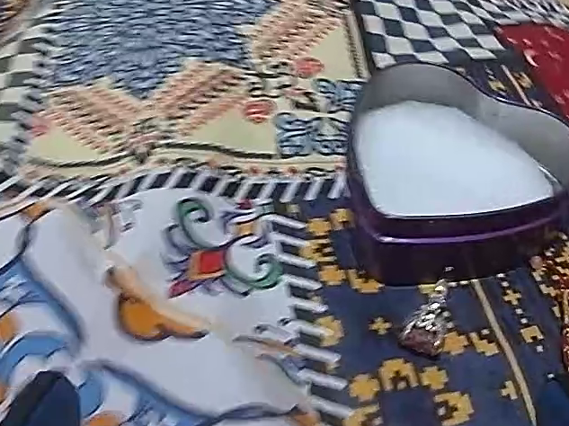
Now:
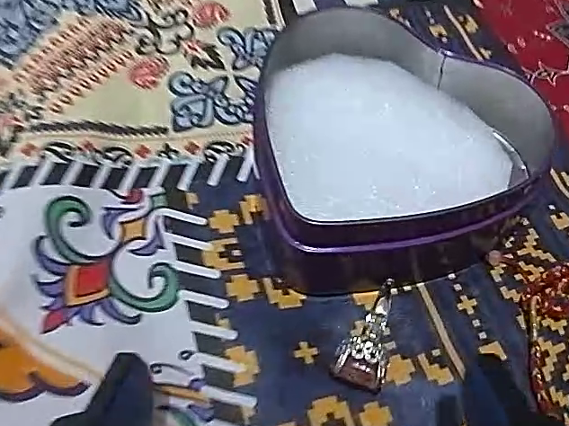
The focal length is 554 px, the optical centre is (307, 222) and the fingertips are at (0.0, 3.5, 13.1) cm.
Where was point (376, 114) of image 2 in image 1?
[442, 147]
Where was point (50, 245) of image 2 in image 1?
[178, 233]
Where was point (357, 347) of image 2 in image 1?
[421, 318]
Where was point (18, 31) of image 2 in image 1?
[149, 71]
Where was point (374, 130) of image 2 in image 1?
[440, 159]
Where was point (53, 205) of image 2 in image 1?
[181, 204]
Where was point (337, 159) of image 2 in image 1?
[410, 178]
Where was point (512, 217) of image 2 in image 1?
[551, 228]
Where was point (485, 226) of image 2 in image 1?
[528, 229]
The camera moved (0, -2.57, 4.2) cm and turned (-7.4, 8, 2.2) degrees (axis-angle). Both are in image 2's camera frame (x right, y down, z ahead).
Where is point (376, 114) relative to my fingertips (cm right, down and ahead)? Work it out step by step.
Match in image 1: (442, 147)
Lens distortion: small
With the camera's turn undone = (442, 147) rotated by (7.4, -8, -2.2) degrees = (360, 71)
Parallax in y = 71 - 114 = -43 px
Pixels from centre = 71 - 222 = -151 px
Depth = (focal length * move down - pixels from centre * move ahead) / parallax = (554 * (-2.57) - (-151) * 4.2) / (-43) = (-1423.78 - (-634.2)) / (-43) = -789.58 / (-43) = 18.4 cm
Right of the camera = (x - centre x) * depth / focal length = (376 - 307) * 18.4 / 554 = 2.3 cm
Down from the camera = (y - centre y) * depth / focal length = (114 - 222) * 18.4 / 554 = -3.6 cm
Offset = (right, down, depth) - fingertips = (2.3, -3.6, 18.4) - (0.0, 3.5, 13.1) = (2.3, -7.1, 5.3) cm
Between the fingers? no
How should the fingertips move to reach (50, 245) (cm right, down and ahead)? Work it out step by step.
Match in image 1: (178, 233)
Lens distortion: large, but it has little effect on this depth
With the camera's turn undone = (178, 233) rotated by (7.4, -8, -2.2) degrees = (91, 167)
Parallax in y = 167 - 245 = -78 px
Pixels from centre = 167 - 222 = -55 px
Depth = (focal length * move down - pixels from centre * move ahead) / parallax = (554 * (-2.57) - (-55) * 4.2) / (-78) = (-1423.78 - (-231)) / (-78) = -1192.78 / (-78) = 15.3 cm
Right of the camera ≈ -7.7 cm
Down from the camera ≈ 0.7 cm
Offset = (right, down, depth) - fingertips = (-7.7, 0.7, 15.3) - (0.0, 3.5, 13.1) = (-7.7, -2.8, 2.2) cm
Between the fingers? no
